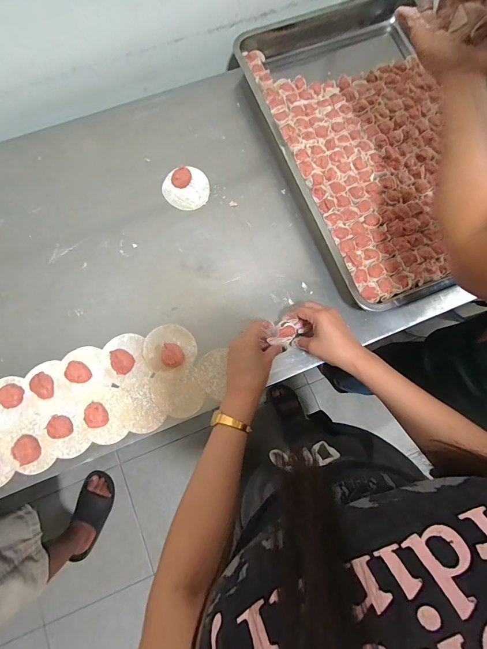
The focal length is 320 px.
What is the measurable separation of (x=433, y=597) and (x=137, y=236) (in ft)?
1.888

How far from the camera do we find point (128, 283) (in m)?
0.550

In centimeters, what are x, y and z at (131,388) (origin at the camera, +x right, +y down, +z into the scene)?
(-17.7, 10.1, 51.0)

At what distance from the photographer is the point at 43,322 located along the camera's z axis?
542 mm

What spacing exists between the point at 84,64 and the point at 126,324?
49.3cm

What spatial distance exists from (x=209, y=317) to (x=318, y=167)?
1.078ft

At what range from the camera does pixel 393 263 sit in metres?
0.534

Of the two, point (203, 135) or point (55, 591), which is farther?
point (55, 591)

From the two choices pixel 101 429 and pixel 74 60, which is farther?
pixel 74 60

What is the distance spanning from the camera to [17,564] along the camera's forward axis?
0.764 metres

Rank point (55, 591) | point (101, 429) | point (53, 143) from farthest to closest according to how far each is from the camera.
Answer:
point (55, 591)
point (53, 143)
point (101, 429)

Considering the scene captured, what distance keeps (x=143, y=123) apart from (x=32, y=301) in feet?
1.288

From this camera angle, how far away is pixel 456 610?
5.84 inches

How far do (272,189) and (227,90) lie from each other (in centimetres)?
24.1

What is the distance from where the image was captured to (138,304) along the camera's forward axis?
0.542 m

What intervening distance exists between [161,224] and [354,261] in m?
0.340

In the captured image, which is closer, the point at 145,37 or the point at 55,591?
the point at 145,37

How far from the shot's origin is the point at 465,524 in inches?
7.12

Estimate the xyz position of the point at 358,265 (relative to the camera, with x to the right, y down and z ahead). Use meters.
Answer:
(0.189, -0.097, 0.532)

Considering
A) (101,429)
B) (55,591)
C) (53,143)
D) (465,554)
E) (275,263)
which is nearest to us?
(465,554)

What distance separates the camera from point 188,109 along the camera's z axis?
635mm

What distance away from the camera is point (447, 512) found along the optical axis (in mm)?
190

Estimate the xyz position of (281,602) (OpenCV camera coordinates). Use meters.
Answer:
(0.019, 0.142, 0.164)
